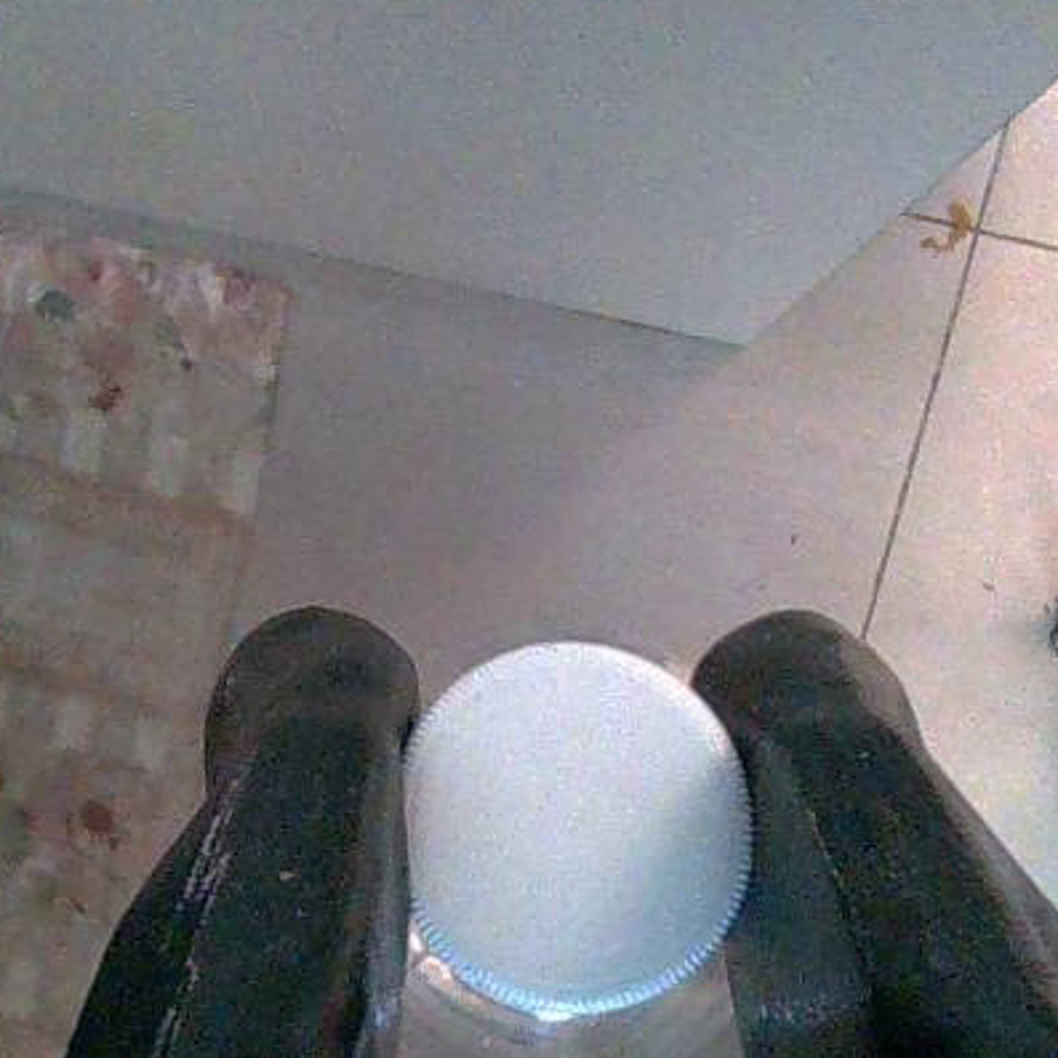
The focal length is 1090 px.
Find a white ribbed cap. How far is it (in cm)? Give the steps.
Position in the image: (574, 782)
Edges: (564, 642), (594, 1012)
Size in pixels = √((594 - 564)² + (1012 - 642)²) = 371 px
True size ≈ 2.9 cm
Distance = focal length · true size / size in pixels = 1090 · 2.9 / 371 = 8.5 cm
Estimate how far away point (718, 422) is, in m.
0.626
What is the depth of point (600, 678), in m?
0.089
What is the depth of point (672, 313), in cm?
58.2
